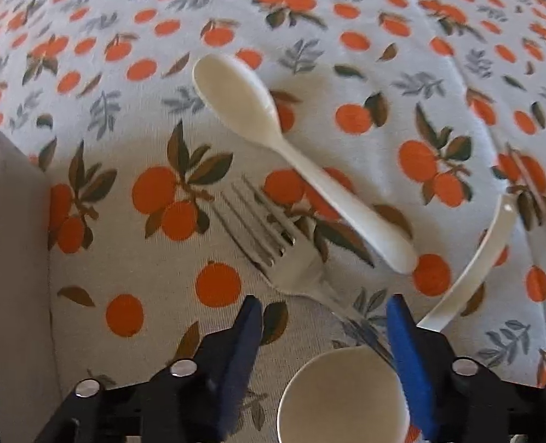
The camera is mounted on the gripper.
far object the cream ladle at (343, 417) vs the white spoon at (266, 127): The white spoon.
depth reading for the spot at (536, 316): 137 mm.
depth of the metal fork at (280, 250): 155 mm.
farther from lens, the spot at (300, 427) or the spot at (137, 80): The spot at (137, 80).
